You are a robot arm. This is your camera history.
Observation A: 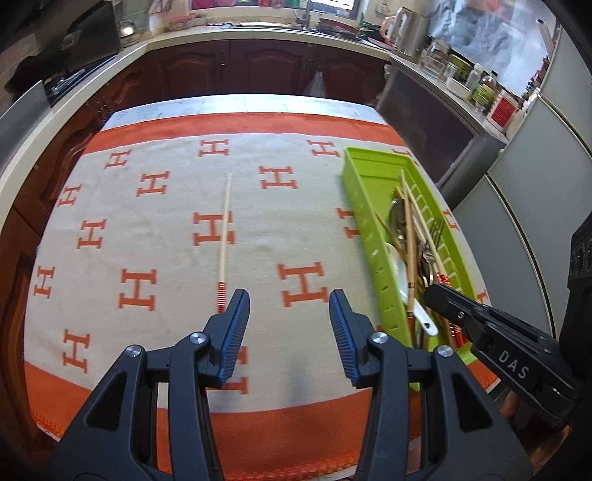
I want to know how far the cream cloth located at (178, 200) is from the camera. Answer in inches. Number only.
10.2

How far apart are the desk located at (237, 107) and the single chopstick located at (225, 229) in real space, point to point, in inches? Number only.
11.8

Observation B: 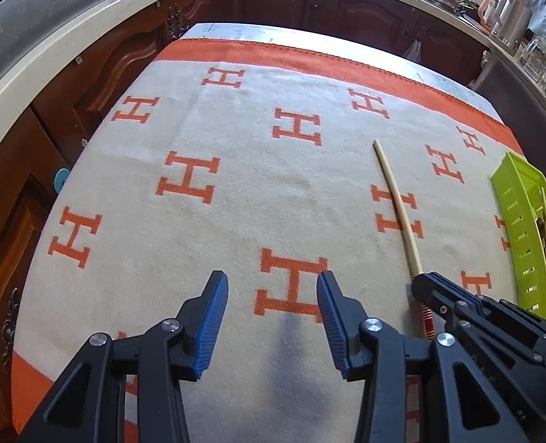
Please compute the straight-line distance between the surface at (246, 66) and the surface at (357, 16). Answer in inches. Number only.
28.9

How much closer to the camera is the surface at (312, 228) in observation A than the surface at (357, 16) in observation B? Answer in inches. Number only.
15.0

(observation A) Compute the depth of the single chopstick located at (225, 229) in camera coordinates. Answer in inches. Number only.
9.6

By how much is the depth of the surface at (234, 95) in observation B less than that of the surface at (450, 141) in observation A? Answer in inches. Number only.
13.7

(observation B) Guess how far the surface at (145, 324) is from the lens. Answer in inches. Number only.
5.4

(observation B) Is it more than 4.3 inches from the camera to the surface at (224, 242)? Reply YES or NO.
YES

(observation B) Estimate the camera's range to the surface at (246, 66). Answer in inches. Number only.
10.8

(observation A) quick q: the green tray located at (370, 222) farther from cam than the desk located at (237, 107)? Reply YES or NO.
NO

